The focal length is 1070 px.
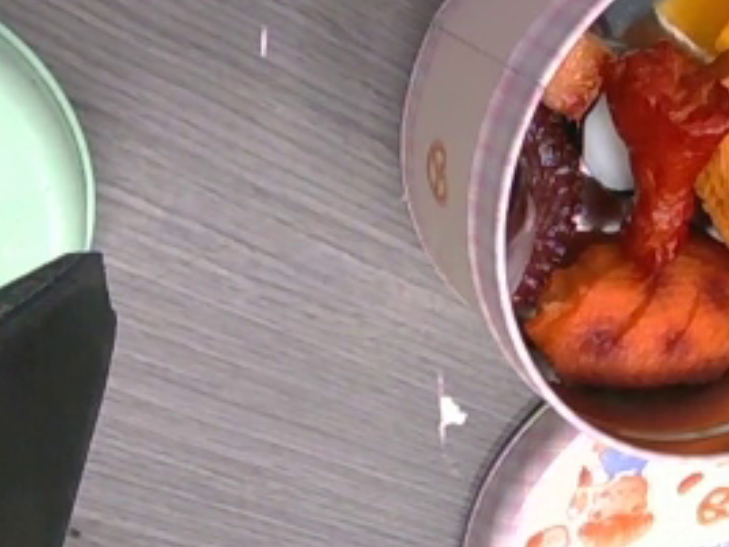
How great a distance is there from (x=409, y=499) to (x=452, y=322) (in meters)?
0.057

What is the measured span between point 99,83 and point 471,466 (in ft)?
0.511

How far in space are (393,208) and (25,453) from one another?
0.170 metres

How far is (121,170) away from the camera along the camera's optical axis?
25.9cm

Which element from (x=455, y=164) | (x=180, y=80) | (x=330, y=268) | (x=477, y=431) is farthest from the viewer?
(x=477, y=431)

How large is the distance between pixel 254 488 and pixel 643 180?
0.136 meters

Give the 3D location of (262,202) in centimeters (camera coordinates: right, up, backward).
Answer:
(-2.5, 1.8, -27.2)

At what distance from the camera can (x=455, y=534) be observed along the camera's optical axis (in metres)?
0.330

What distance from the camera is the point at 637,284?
0.277 meters

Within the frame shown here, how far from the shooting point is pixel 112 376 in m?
0.280

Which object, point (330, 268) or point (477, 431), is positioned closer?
point (330, 268)

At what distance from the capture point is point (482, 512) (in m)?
0.323

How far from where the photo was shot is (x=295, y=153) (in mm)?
269

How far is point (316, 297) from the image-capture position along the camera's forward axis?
287mm

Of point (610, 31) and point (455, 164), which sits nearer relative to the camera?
point (455, 164)

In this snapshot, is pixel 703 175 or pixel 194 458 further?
pixel 194 458

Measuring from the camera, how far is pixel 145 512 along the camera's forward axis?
29.8 cm

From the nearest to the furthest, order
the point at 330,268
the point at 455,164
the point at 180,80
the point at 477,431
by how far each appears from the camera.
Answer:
the point at 455,164 → the point at 180,80 → the point at 330,268 → the point at 477,431

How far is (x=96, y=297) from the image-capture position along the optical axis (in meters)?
0.145

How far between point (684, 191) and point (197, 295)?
126 mm

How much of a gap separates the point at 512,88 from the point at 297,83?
67 millimetres

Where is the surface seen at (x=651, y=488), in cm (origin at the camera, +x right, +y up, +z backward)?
(8.7, -6.5, -32.5)

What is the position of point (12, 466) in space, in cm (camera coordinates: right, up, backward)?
(-3.7, -2.0, -11.9)
